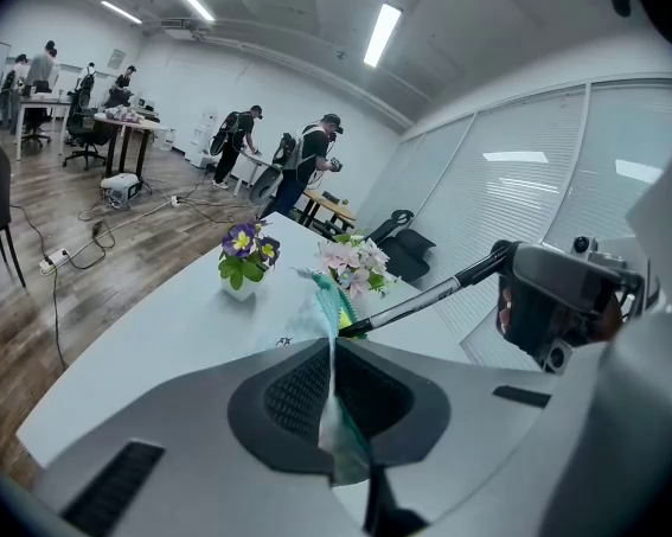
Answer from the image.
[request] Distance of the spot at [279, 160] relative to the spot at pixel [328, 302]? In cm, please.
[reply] 186 cm
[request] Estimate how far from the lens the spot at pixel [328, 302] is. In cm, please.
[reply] 14 cm
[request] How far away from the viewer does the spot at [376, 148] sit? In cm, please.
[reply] 303 cm
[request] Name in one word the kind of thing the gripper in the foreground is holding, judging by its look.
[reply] Plastic
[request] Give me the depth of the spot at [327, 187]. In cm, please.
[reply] 327 cm
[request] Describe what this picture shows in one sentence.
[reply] A gripper's wide-angle view shows a white table with two small pots of flowers, a pen held by another gripper on the right, and several people working in an office-like room behind.
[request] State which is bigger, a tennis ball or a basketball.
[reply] A basketball
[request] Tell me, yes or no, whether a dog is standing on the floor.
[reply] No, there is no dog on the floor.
